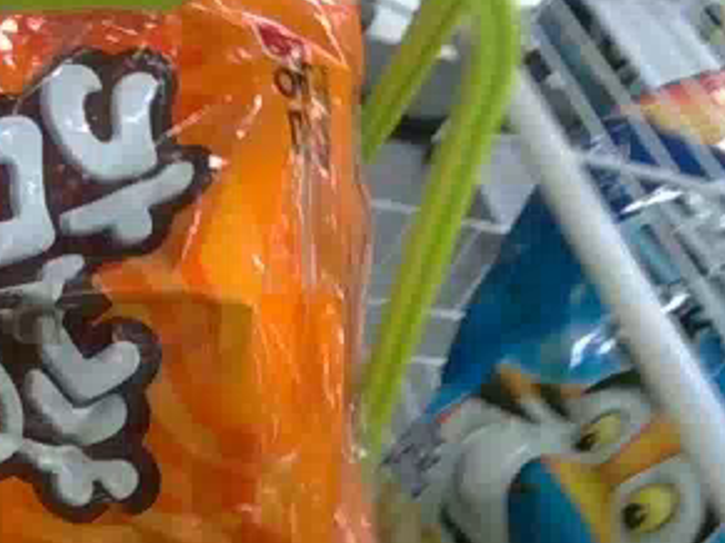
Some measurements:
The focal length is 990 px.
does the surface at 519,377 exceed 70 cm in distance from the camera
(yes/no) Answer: no
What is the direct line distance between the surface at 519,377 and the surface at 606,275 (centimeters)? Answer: 20.0 cm
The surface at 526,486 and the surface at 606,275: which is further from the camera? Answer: the surface at 526,486
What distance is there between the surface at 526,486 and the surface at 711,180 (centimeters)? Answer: 15.0 cm
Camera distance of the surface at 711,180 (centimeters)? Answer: 42.0 cm
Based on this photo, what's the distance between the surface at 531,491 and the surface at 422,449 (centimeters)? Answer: 7.0 cm
